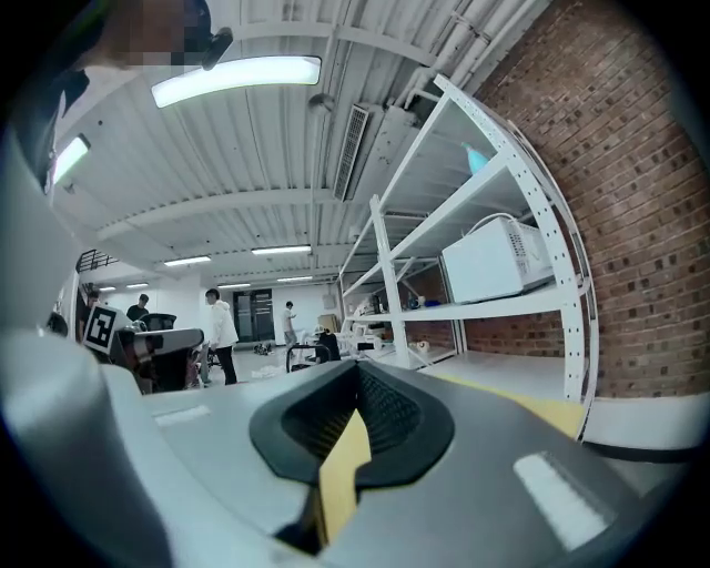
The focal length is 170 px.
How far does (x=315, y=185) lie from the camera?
2156 millimetres

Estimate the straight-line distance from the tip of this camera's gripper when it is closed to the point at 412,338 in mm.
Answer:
2149

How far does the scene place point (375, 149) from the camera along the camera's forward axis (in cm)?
137.7

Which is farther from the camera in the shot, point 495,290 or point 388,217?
point 388,217

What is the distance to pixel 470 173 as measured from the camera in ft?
3.033

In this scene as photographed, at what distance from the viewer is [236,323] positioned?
4.409 meters

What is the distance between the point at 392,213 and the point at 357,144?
763mm

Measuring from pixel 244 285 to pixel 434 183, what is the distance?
539.7 cm

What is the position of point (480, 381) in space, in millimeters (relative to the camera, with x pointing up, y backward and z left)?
(-521, -683, -619)

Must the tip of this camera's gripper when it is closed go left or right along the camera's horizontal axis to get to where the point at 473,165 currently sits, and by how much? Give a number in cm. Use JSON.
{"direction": "right", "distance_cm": 41.8}

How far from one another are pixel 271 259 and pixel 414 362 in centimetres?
435.9

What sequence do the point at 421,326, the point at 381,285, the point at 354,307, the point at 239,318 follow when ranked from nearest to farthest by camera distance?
the point at 421,326 < the point at 381,285 < the point at 354,307 < the point at 239,318

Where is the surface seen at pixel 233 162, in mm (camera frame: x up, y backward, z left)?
(1364, -1411, 1472)

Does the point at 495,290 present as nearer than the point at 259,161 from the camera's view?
Yes

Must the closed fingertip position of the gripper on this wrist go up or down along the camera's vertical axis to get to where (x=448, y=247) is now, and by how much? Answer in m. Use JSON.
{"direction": "up", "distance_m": 0.192}

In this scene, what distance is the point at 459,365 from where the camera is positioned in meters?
0.962

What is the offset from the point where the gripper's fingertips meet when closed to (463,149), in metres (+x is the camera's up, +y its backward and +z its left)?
(0.804, -0.614, -0.587)

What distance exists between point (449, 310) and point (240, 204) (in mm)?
2685

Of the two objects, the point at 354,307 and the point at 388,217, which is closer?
the point at 388,217

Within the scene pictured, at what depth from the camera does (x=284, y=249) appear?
119.97 inches

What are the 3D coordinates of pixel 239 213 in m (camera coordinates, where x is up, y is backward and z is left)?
(1.110, -2.299, 2.018)

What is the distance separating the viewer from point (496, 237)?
1.457 feet

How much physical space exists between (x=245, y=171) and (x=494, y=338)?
3.021 meters

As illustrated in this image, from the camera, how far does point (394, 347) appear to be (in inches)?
71.03

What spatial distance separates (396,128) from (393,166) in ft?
1.566

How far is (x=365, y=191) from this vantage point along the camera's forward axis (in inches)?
78.51

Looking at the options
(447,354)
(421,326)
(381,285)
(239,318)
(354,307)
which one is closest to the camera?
(447,354)
